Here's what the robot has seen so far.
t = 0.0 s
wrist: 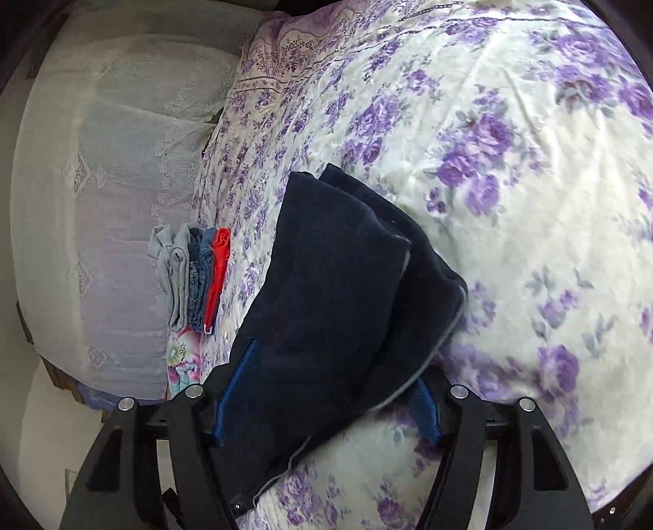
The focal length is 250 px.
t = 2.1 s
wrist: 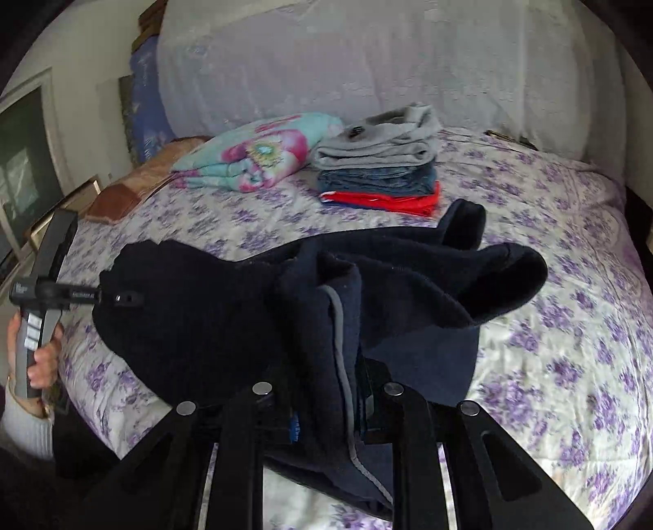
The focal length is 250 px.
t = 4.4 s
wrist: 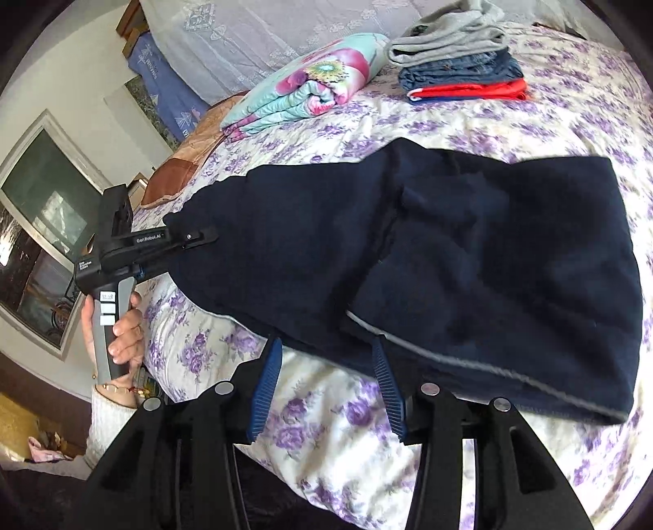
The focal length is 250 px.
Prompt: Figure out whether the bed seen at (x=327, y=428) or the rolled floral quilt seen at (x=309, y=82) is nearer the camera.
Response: That would be the bed.

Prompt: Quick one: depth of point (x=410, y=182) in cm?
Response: Close to 19.1 centimetres.

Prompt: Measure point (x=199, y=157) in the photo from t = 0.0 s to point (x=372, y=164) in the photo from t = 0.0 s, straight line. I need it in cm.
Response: Roughly 74.8 centimetres in a straight line.

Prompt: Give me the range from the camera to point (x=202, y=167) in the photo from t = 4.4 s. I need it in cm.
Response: Its depth is about 60.4 centimetres.

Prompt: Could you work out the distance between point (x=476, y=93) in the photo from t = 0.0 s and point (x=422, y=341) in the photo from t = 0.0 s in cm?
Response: approx 11.6 centimetres

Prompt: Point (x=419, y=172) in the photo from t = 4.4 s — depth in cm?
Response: 20.9 centimetres from the camera.

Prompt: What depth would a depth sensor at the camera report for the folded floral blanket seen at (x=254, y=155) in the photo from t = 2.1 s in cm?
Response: The camera is 50.2 centimetres from the folded floral blanket seen at (x=254, y=155) in the photo from t = 2.1 s.

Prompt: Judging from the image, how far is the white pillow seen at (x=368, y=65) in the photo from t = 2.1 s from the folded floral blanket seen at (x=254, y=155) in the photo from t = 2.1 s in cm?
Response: Straight line: 49.0 centimetres.

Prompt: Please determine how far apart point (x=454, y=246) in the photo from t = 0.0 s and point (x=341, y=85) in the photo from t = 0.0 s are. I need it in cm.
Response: About 24.0 centimetres.

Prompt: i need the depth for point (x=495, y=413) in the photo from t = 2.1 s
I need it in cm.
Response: I'd estimate 17.3 centimetres.

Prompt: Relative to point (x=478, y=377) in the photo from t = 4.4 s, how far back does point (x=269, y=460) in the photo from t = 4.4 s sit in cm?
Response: It's 4.8 centimetres deeper.

